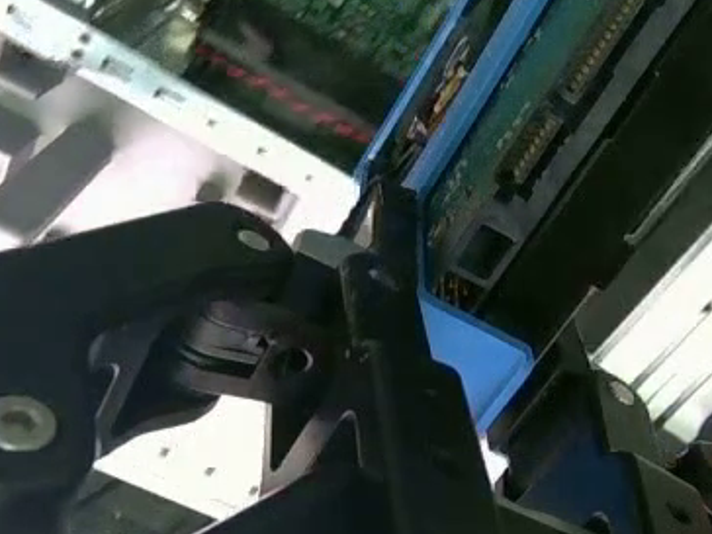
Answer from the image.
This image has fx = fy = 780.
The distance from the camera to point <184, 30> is 38.8 centimetres.
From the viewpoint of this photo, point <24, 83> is 45.3 centimetres away.
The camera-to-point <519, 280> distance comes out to 13.2 centimetres.
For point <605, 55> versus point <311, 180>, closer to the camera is point <605, 55>.
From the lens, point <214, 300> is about 10.5 centimetres away.
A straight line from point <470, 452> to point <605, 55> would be 6.6 centimetres long.
